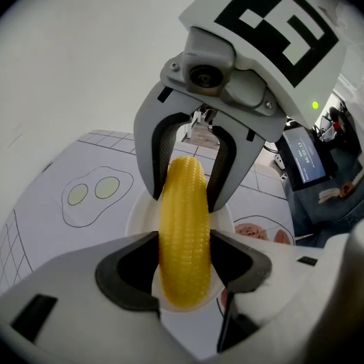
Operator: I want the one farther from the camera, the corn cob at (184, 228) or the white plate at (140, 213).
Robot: the white plate
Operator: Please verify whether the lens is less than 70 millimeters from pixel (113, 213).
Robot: no
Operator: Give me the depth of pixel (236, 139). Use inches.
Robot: 3.1 inches
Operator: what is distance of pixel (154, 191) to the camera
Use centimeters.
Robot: 11.7 centimeters
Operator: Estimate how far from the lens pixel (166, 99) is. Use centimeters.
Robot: 7.3 centimeters
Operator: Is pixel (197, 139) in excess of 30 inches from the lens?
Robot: yes
